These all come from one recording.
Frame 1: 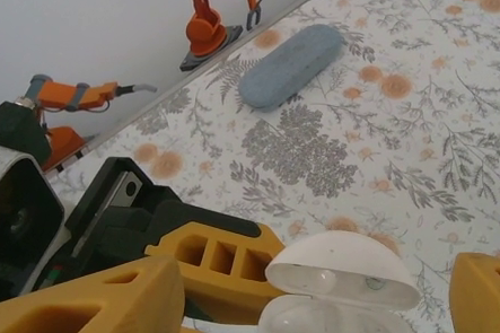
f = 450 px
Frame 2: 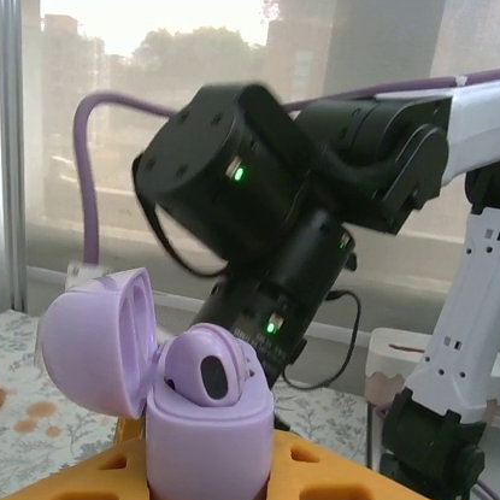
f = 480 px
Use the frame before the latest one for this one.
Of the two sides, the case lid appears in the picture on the right.
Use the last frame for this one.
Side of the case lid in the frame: left.
